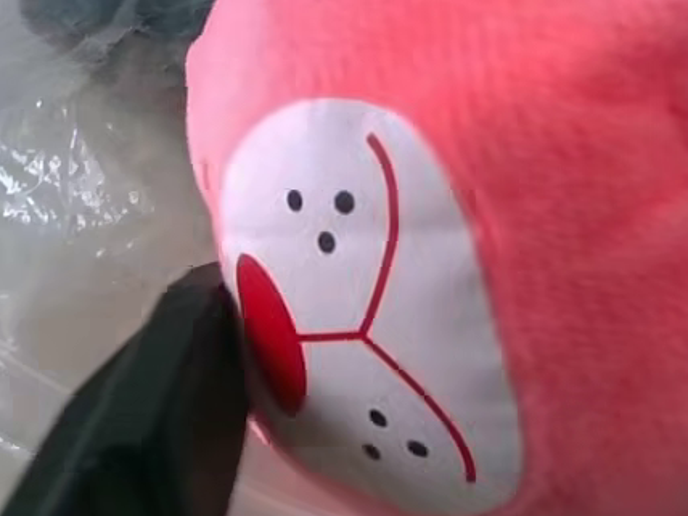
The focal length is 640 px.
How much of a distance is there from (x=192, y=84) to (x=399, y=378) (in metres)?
0.049

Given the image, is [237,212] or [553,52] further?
[237,212]

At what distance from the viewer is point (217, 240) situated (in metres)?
0.084

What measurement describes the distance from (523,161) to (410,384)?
0.087 feet

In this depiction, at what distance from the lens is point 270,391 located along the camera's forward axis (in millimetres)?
83

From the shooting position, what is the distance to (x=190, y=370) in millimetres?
72

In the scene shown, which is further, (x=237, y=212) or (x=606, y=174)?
(x=237, y=212)

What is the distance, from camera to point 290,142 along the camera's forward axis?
0.069 metres

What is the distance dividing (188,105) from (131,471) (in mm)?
49

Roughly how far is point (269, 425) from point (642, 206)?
0.056m

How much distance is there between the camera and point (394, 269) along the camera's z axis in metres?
0.064

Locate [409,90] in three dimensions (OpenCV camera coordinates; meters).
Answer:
(0.006, -0.016, 0.060)

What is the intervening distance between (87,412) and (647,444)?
0.057 m

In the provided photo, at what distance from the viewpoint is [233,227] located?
0.255ft

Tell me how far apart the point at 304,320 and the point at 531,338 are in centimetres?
2.6

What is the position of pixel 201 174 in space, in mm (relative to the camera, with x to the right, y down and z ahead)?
(-19, -11, 85)

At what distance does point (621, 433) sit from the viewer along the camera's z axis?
61 millimetres

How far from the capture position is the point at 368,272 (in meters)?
0.066

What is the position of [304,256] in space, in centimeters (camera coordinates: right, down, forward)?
(-0.4, 0.0, 7.0)

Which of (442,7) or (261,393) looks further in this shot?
(261,393)

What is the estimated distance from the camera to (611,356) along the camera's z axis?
0.191ft
